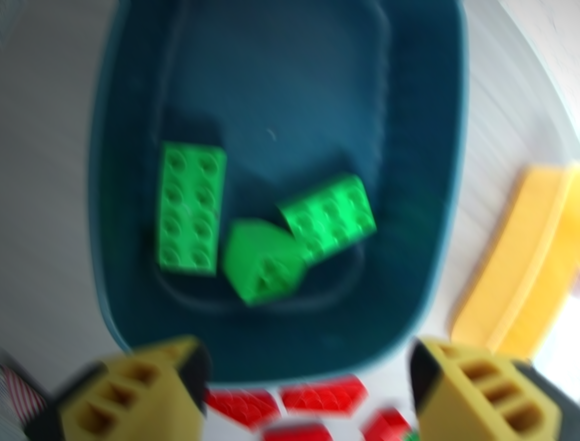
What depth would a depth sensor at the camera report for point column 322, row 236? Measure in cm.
16.9 cm
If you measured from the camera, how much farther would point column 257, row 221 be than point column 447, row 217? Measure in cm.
3.2 cm
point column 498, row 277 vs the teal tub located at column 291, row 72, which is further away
point column 498, row 277
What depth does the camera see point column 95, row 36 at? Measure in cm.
12.1 cm
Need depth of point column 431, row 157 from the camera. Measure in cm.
15.1 cm
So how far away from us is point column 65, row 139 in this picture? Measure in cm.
13.0 cm
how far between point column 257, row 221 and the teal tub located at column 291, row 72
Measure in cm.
8.9 cm
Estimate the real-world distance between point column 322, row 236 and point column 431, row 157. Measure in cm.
7.4 cm
